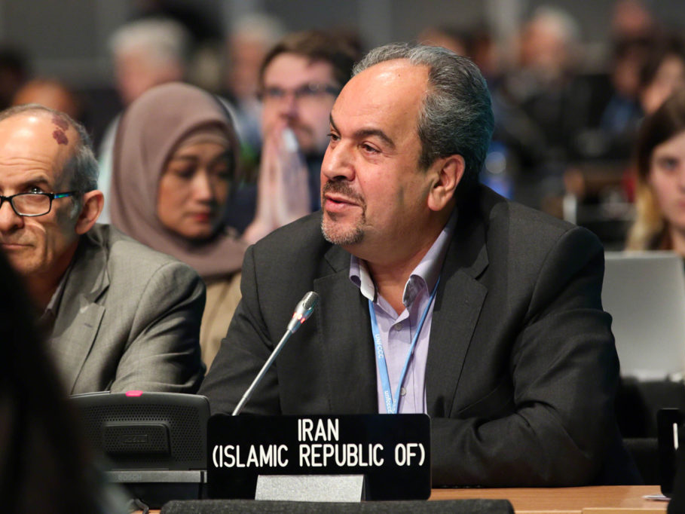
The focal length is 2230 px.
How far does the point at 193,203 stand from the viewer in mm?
7610

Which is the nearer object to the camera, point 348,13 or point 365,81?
point 365,81

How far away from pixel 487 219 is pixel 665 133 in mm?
3639

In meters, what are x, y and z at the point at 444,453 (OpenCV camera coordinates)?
(0.20, 0.38, 4.36)

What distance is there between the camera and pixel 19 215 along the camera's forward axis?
5450 mm

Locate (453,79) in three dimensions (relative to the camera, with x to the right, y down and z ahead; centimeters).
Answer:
(26, -41, 517)

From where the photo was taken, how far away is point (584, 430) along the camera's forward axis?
4.49 m

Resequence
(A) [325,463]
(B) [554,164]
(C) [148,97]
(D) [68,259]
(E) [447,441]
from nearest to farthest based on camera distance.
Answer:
(A) [325,463] → (E) [447,441] → (D) [68,259] → (C) [148,97] → (B) [554,164]

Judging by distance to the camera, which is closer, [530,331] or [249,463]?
[249,463]

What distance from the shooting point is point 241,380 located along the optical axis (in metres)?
5.02

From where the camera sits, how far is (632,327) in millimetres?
6710

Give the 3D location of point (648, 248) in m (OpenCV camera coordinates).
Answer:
(1.20, -0.03, 8.76)

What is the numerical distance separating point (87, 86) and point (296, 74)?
1390cm

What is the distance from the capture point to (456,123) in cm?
518

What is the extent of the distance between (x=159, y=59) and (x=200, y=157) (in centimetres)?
742

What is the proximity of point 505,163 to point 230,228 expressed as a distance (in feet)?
30.3

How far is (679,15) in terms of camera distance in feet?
72.4

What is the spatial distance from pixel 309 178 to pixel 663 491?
5.10 meters

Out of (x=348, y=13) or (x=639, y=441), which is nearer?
(x=639, y=441)

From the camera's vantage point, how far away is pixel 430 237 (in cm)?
525

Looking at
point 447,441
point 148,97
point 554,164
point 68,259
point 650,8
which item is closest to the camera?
point 447,441

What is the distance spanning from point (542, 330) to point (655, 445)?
56cm

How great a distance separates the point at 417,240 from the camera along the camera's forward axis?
519 centimetres
